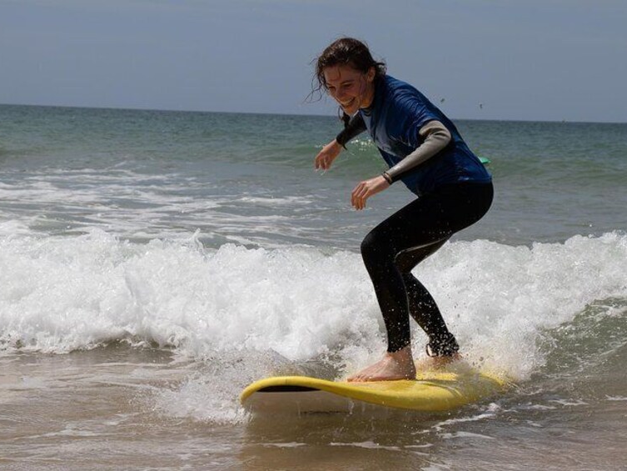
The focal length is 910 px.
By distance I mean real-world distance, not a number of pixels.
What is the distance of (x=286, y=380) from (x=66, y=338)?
255cm

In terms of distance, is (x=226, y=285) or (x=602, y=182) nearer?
(x=226, y=285)

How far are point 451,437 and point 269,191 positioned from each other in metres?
11.2

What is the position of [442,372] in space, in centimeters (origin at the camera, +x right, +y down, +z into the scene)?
(69, 73, 484)

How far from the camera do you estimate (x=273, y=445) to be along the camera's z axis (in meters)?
3.95

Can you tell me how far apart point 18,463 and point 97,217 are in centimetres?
791

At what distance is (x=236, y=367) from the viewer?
4636 millimetres

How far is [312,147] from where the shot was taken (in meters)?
23.4

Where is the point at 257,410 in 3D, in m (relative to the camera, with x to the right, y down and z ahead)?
(-0.26, 0.80, 4.17)

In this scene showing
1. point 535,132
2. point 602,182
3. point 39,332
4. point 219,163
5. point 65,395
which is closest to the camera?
point 65,395

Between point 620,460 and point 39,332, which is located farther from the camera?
point 39,332

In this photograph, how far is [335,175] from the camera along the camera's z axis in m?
18.7

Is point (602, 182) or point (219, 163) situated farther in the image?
point (219, 163)

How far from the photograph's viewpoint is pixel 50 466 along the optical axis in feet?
11.8

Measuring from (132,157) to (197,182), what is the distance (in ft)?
21.8

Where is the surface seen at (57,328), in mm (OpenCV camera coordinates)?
(-1735, 625, 6131)

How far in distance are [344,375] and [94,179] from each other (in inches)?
484

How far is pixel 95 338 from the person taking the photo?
610cm

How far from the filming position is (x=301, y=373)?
4.43 m

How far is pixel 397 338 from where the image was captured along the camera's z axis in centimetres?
445

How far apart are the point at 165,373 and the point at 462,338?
2085 millimetres

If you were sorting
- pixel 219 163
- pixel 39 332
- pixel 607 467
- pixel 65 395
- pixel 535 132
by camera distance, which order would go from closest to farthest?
1. pixel 607 467
2. pixel 65 395
3. pixel 39 332
4. pixel 219 163
5. pixel 535 132

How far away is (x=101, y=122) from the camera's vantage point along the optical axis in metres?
53.6
